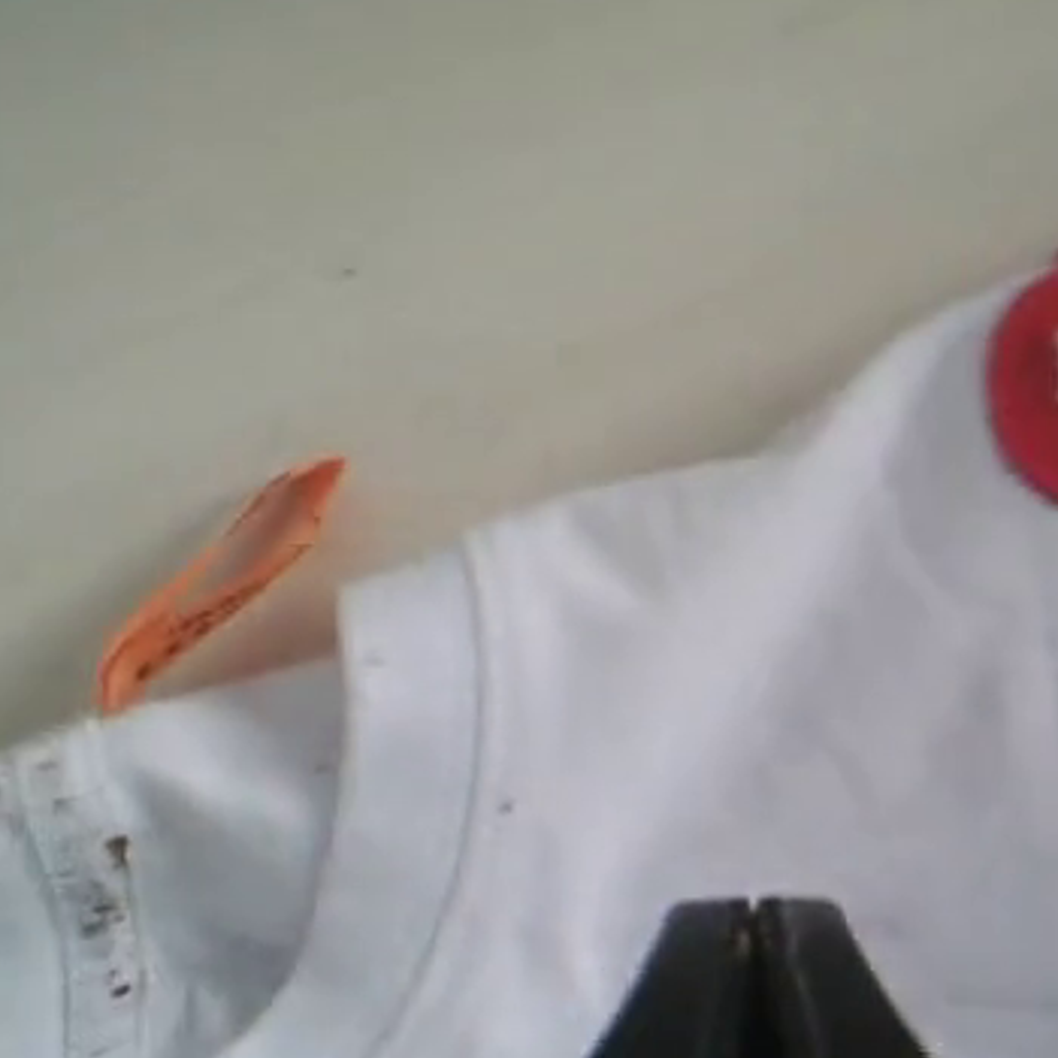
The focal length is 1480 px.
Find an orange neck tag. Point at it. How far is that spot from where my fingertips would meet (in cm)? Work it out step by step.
Where the fingertips would meet: pixel (764, 1010), depth ≈ 12.0 cm
Orange neck tag: pixel (276, 527), depth ≈ 23.0 cm
Ahead = object depth - fingertip depth = 23.0 - 12.0 = 11.0 cm
Right of the fingertips ≈ -7.4 cm
Down from the fingertips ≈ -4.5 cm
Total distance = √(ahead² + right² + down²) = √(11.0² + (-7.4)² + (-4.5)²) = 14.0 cm
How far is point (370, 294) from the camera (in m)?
0.238
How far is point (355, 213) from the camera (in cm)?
24.1
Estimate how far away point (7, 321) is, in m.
0.237
